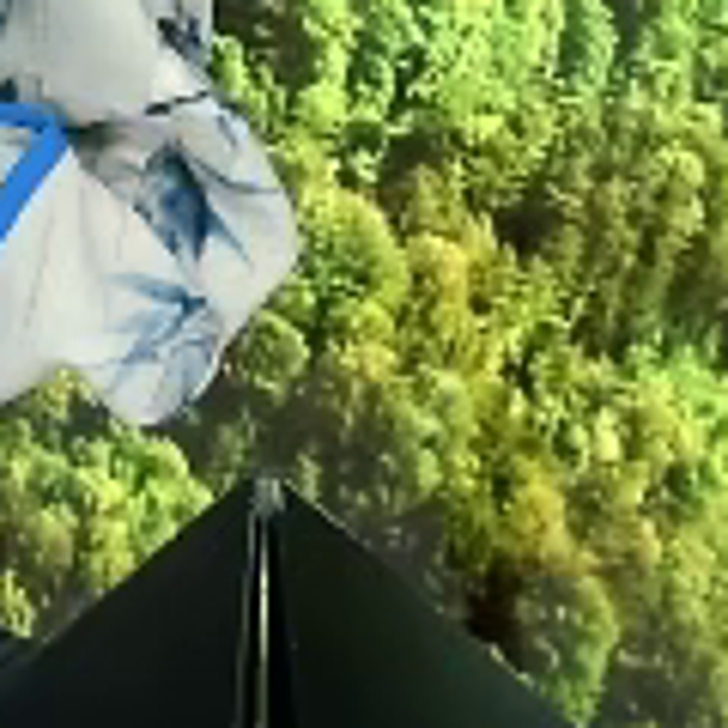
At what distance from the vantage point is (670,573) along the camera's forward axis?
392 millimetres

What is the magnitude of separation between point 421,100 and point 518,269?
54 mm

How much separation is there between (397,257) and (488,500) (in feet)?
0.238

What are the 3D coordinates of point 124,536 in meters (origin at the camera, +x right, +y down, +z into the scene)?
(-0.070, 0.051, 0.404)

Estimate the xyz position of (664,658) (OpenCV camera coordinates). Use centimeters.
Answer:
(8.3, 8.2, 39.4)

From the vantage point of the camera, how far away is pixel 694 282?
1.258 feet

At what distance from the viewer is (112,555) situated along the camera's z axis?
405mm

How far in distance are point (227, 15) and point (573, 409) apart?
0.145 meters

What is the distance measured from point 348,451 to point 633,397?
8.0 cm

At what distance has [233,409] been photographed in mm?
397

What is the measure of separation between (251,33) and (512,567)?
0.166m

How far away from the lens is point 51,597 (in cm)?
40.8

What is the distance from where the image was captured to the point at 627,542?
0.392 m

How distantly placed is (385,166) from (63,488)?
132mm

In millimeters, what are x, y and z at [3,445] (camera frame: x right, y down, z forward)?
(-107, 24, 405)

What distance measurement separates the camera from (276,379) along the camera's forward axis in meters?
0.395

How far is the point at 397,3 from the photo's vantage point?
381 millimetres

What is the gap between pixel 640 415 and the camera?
0.388 m
